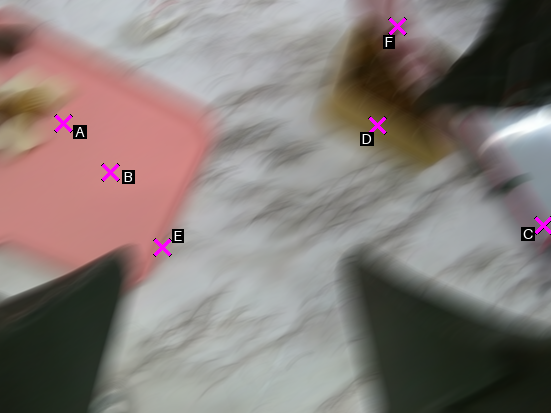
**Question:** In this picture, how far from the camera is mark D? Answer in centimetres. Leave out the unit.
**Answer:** 48.9

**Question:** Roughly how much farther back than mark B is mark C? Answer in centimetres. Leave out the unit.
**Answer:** 19.0

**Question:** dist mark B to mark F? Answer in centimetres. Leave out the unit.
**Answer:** 32.7

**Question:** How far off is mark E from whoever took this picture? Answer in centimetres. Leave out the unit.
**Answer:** 35.0

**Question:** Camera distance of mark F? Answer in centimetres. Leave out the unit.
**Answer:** 38.8

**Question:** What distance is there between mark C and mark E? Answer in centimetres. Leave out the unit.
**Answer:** 53.5

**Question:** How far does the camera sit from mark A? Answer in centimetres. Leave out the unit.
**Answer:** 36.5

